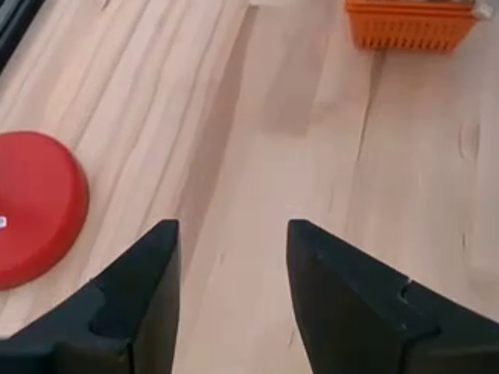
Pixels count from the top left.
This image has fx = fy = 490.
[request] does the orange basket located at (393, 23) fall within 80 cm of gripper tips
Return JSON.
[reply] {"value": true}
